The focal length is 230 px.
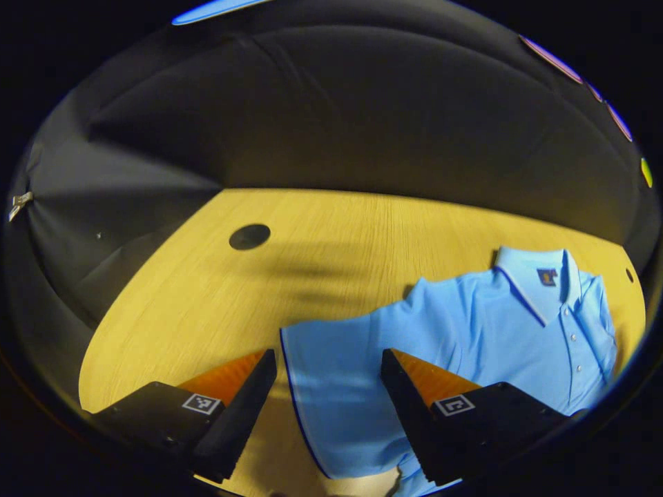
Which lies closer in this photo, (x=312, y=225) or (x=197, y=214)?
(x=312, y=225)

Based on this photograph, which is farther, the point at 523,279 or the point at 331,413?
the point at 523,279

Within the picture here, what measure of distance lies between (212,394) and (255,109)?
0.938ft

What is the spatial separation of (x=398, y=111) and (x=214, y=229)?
0.268 metres

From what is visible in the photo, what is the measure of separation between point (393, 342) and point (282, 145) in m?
0.266

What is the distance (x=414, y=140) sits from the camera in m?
0.207

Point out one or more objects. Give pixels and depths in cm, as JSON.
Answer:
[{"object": "light-blue shirt", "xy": [476, 331], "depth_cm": 14.4}, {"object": "wooden tabletop", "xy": [304, 263], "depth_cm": 21.6}]

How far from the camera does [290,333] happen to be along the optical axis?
0.153 m

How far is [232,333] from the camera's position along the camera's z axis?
6.24 inches

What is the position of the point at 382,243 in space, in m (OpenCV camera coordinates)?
(0.054, -0.006, 0.233)

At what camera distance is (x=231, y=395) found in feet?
0.247

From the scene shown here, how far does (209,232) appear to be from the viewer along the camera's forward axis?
0.848ft

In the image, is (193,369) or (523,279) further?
(523,279)

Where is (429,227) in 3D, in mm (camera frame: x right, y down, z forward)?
(117, -29, 248)

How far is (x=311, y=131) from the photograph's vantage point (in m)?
0.221

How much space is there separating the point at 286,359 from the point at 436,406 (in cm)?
10.9

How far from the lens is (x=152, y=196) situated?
28.4cm

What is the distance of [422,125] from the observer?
186 millimetres
